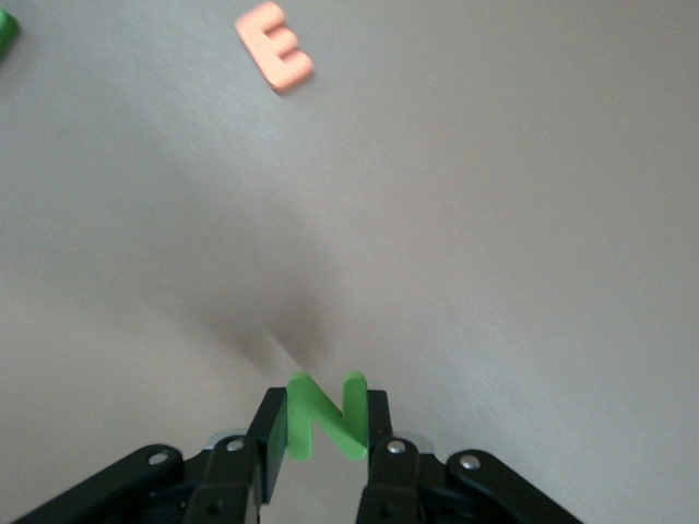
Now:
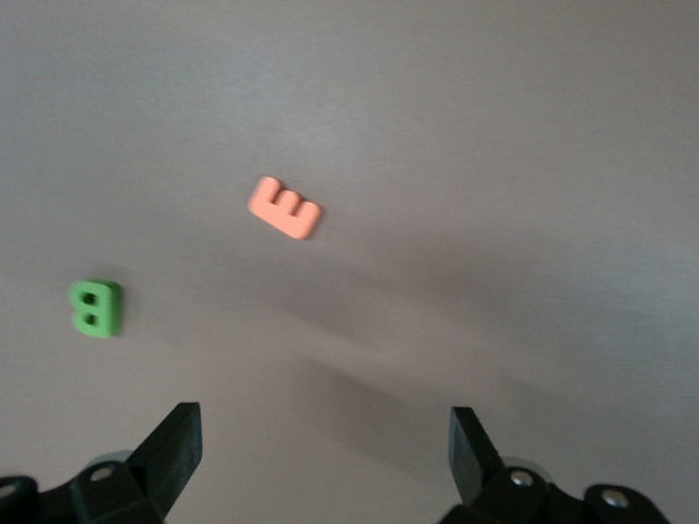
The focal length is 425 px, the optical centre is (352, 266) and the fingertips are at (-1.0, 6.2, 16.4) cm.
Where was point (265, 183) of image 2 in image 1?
[267, 10]
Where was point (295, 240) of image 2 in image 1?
[269, 87]
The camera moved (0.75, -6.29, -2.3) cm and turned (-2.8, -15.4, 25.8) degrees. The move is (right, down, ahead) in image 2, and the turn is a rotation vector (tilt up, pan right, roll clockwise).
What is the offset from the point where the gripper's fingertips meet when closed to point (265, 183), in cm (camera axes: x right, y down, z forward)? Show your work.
In image 1: (267, 10)
Lens distortion: small
With the camera's turn undone = (267, 10) rotated by (2.8, 15.4, -25.8) degrees = (273, 32)
Disparity in y = 32 − 183 = -151 px
Pixels from centre = 32 − 266 = -234 px
Depth = (focal length × move down − pixels from centre × move ahead) ÷ disparity = (425 × (-6.29) − (-234) × (-2.3)) ÷ (-151) = (-2673.25 − 538.2) ÷ (-151) = -3211.45 ÷ (-151) = 21.3 cm
Right of the camera = (x − centre x) × depth ÷ focal length = (265 − 352) × 21.3 ÷ 425 = -4.4 cm
Down from the camera = (y − centre y) × depth ÷ focal length = (183 − 266) × 21.3 ÷ 425 = -4.2 cm
Offset = (right, down, depth) − fingertips = (-4.4, -4.2, 21.3) − (-1.0, 6.2, 16.4) = (-3.4, -10.4, 4.9) cm
Would the fingertips close on that exact spot? no
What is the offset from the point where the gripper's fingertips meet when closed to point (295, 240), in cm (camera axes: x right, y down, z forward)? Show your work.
In image 1: (269, 87)
Lens distortion: small
With the camera's turn undone = (269, 87) rotated by (2.8, 15.4, -25.8) degrees = (307, 99)
Disparity in y = 99 − 240 = -141 px
Pixels from centre = 99 − 266 = -167 px
Depth = (focal length × move down − pixels from centre × move ahead) ÷ disparity = (425 × (-6.29) − (-167) × (-2.3)) ÷ (-141) = (-2673.25 − 384.1) ÷ (-141) = -3057.35 ÷ (-141) = 21.7 cm
Right of the camera = (x − centre x) × depth ÷ focal length = (295 − 352) × 21.7 ÷ 425 = -2.9 cm
Down from the camera = (y − centre y) × depth ÷ focal length = (240 − 266) × 21.7 ÷ 425 = -1.3 cm
Offset = (right, down, depth) − fingertips = (-2.9, -1.3, 21.7) − (-1.0, 6.2, 16.4) = (-1.9, -7.5, 5.3) cm
Would the fingertips close on that exact spot? no
